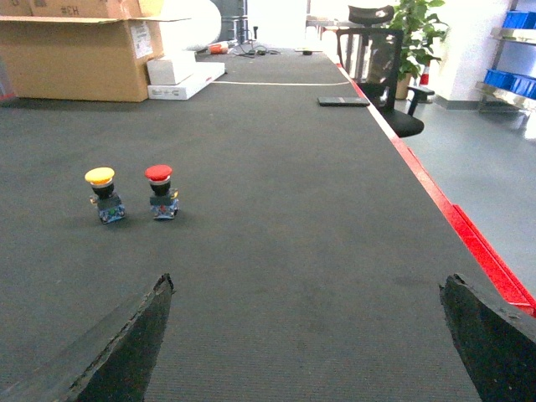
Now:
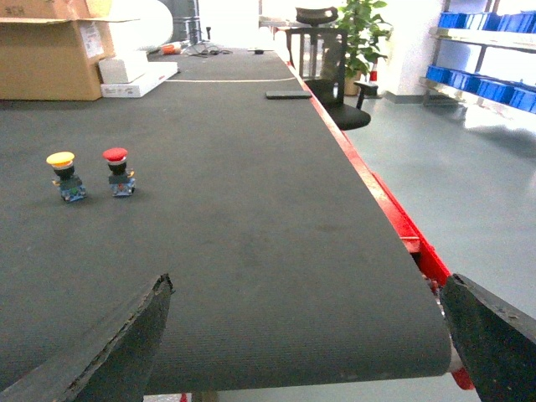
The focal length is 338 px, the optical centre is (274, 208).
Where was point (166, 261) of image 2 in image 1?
[211, 314]
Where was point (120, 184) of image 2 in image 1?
[161, 206]
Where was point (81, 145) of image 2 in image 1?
[124, 153]
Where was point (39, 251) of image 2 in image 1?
[69, 287]
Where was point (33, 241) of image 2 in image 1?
[64, 273]
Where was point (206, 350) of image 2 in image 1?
out of view
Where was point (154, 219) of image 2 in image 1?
[198, 252]
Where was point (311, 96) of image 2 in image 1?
[368, 104]
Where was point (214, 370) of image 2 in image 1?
out of view
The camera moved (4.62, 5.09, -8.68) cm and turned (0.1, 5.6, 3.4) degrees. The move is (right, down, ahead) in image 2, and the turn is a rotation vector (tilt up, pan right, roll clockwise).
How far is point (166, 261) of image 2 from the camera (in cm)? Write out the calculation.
Same point in image 1: (211, 314)
Lens distortion: small
With the camera's turn undone = (211, 314) rotated by (-0.1, -5.6, -3.4) degrees = (183, 322)
Shift in y = 322 − 261 = 61 px
Pixels from centre = 322 − 208 = 114 px
Depth = (focal length × move down − pixels from centre × move ahead) ÷ shift = (338 × 5.09 − 114 × (-8.68)) ÷ 61 = (1720.42 − (-989.52)) ÷ 61 = 2709.94 ÷ 61 = 44.4 cm
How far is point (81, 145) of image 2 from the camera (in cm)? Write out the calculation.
Same point in image 1: (124, 153)
Lens distortion: small
With the camera's turn undone = (124, 153) rotated by (-0.1, -5.6, -3.4) degrees = (79, 161)
Shift in y = 161 − 145 = 16 px
Pixels from centre = 161 − 208 = -47 px
Depth = (focal length × move down − pixels from centre × move ahead) ÷ shift = (338 × 5.09 − (-47) × (-8.68)) ÷ 16 = (1720.42 − 407.96) ÷ 16 = 1312.46 ÷ 16 = 82.0 cm
